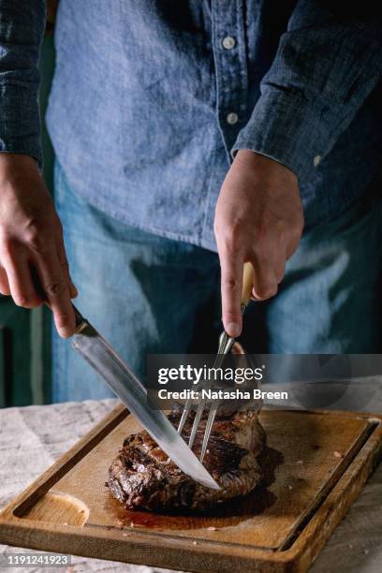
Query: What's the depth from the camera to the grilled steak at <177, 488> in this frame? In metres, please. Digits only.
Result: 1.098
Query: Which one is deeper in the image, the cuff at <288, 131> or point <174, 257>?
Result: point <174, 257>
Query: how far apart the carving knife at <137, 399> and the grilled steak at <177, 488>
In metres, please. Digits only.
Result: 0.088
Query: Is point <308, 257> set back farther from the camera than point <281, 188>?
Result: yes
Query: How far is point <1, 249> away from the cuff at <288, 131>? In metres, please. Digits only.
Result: 0.308
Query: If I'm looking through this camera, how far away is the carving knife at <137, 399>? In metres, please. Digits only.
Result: 1.125
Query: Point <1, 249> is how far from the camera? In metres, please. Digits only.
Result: 1.110
